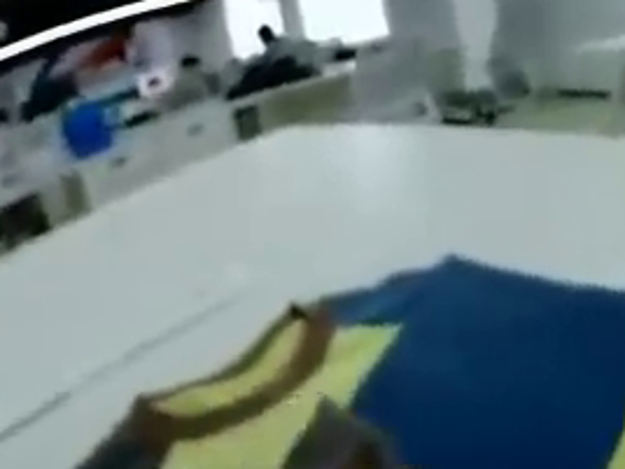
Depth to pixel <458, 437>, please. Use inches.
Pixel <458, 437> sits about 7.3 in away.
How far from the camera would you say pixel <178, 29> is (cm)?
That's 598.8 cm.
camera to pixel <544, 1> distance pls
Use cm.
Maybe 388.9 cm.
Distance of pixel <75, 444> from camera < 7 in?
nope
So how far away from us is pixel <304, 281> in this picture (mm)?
It's roughly 371 mm from the lens.
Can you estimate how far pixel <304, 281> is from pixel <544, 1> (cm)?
It's about 467.1 cm.
